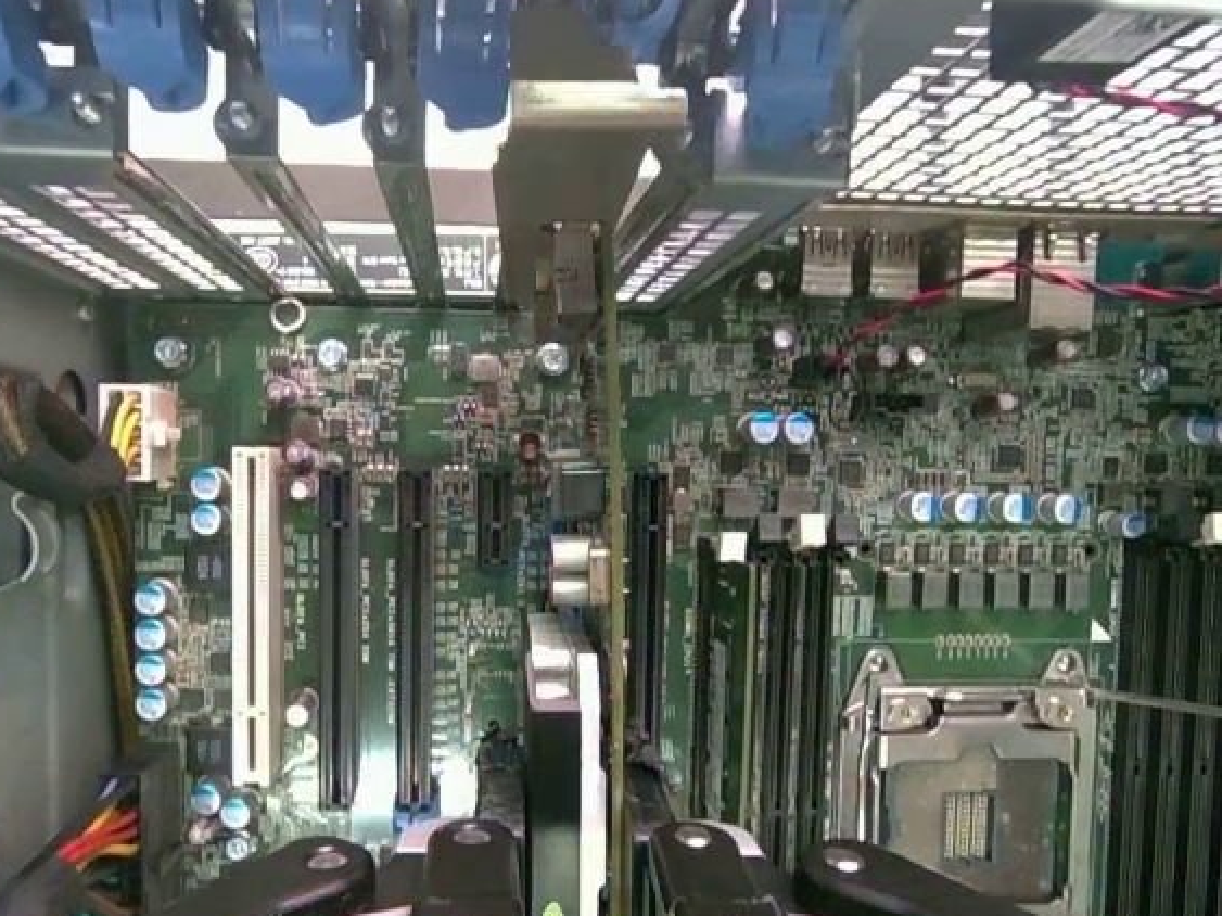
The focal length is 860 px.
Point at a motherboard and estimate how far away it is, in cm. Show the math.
Position in the image: (910, 530)
Endpoints: (138, 534), (1206, 602)
Span in the image = √((1206 − 138)² + (602 − 534)²) = 1070 px
Actual span ≈ 29.8 cm
Depth = focal length × actual span / span in the image = 860 × 29.8 / 1070 = 24.0 cm
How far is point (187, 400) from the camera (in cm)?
22.4
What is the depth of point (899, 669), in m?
0.240
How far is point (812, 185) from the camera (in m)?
0.123
